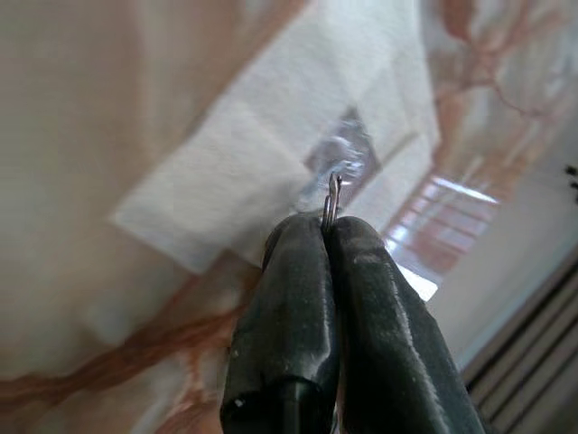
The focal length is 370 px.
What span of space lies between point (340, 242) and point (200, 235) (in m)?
0.038

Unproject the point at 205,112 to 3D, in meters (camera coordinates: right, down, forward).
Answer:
(-0.018, -0.023, 0.082)

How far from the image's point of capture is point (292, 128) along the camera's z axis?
98mm

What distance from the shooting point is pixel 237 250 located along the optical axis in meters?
0.105

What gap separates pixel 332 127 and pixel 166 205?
53 millimetres

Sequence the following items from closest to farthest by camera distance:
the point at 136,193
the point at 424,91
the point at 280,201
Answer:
the point at 136,193 < the point at 280,201 < the point at 424,91

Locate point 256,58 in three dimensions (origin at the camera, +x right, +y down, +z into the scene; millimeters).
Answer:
(-7, -36, 83)

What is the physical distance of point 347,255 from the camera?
7.2 cm

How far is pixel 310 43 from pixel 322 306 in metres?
0.064

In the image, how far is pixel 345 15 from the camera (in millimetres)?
90

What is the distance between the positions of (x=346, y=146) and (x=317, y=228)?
0.132ft

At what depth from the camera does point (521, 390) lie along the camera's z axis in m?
0.853

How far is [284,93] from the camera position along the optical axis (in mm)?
92

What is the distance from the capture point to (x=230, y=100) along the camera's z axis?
8.4cm

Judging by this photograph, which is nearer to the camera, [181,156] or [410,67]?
[181,156]

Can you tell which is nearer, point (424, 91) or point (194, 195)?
point (194, 195)

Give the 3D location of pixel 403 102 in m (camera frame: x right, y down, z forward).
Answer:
(0.041, -0.038, 0.124)

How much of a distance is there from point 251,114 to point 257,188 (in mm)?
21

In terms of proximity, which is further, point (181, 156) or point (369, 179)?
point (369, 179)

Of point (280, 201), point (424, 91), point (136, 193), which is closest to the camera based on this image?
point (136, 193)

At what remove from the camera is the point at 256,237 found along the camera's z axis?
4.26 inches

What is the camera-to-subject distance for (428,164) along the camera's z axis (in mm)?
160
